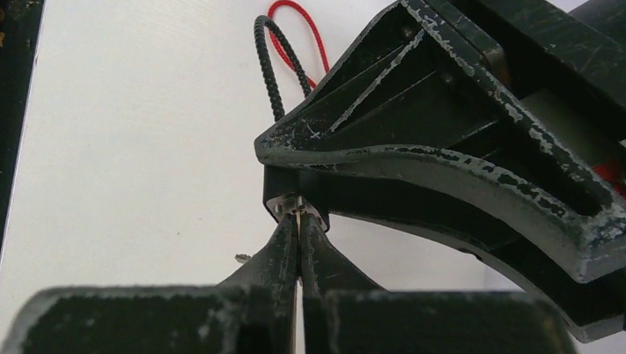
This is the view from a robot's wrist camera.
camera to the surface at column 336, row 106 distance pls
Around 14.2 centimeters.

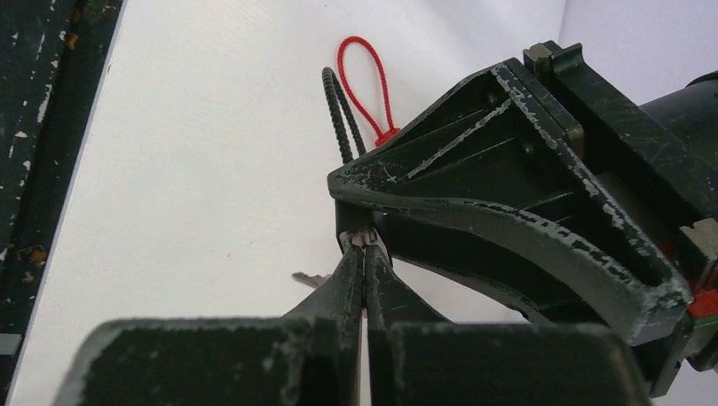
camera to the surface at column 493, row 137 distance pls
Around 13.4 centimeters.

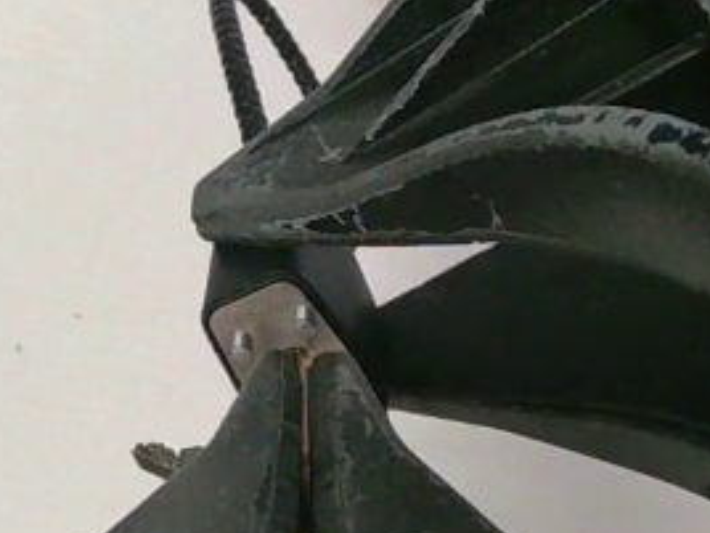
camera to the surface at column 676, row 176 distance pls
Around 9.8 centimeters.

